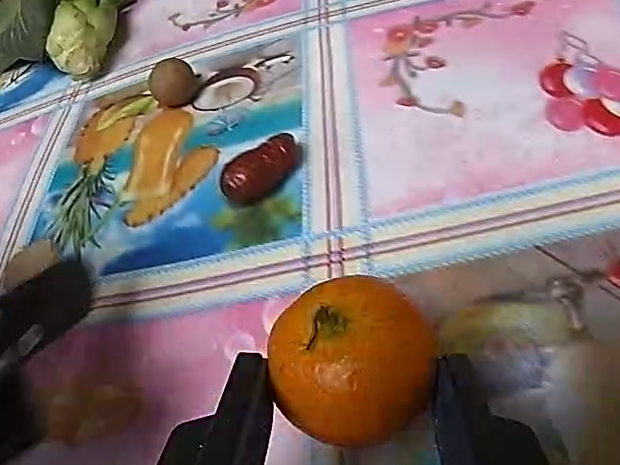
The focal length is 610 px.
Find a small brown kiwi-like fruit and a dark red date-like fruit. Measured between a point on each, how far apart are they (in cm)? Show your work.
Small brown kiwi-like fruit: pixel (173, 82), depth ≈ 25.9 cm
Dark red date-like fruit: pixel (261, 170), depth ≈ 20.8 cm
Gap in the image plane ≈ 6.5 cm
Depth gap = 25.9 - 20.8 = 5.1 cm
Straight-line distance = √(gap in the image plane² + depth gap²) = √(6.5² + 5.1²) = 8.3 cm
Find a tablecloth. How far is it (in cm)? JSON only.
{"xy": [530, 89], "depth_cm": 21.7}
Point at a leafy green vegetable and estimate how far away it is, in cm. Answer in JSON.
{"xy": [63, 6], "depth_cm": 29.9}
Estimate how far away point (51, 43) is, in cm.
29.8
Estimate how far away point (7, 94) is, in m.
0.341
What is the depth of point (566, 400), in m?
0.140
